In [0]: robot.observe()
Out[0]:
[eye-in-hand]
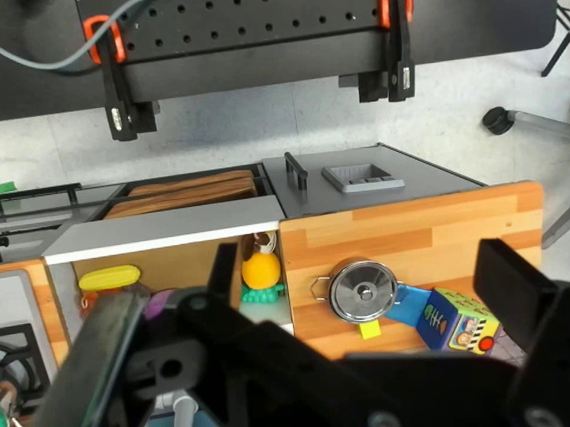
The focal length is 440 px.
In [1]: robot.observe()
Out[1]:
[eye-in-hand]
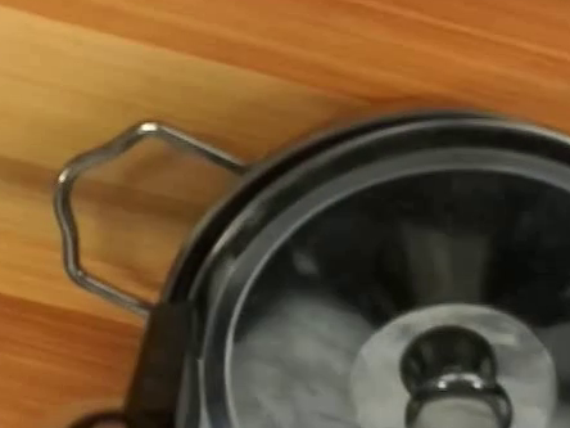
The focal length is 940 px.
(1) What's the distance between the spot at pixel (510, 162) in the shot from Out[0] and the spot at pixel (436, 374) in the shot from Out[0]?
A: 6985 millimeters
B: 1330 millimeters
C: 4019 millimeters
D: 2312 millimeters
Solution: B
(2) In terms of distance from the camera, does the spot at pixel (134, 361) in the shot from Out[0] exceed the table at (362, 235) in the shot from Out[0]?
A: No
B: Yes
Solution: A
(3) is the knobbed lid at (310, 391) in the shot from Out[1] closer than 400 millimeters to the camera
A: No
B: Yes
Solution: B
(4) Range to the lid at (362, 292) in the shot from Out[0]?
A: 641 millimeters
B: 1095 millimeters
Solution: A
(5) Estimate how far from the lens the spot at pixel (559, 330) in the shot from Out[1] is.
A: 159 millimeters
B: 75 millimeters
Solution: A
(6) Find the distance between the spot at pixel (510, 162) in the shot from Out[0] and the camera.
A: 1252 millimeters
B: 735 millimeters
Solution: A
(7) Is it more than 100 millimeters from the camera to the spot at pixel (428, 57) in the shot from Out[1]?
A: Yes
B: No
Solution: A
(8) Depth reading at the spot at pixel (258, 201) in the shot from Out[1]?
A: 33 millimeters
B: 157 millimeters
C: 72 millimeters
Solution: B
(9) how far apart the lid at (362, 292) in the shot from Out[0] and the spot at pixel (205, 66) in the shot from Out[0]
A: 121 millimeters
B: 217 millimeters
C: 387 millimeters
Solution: C
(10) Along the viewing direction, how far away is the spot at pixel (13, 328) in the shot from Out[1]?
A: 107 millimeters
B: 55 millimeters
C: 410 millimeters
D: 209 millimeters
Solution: D
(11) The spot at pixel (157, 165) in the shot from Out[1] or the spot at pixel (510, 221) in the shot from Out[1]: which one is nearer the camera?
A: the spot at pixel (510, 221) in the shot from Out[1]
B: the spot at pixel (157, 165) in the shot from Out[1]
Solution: A
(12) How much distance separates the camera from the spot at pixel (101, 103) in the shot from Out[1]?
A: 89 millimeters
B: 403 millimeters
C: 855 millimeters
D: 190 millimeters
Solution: D
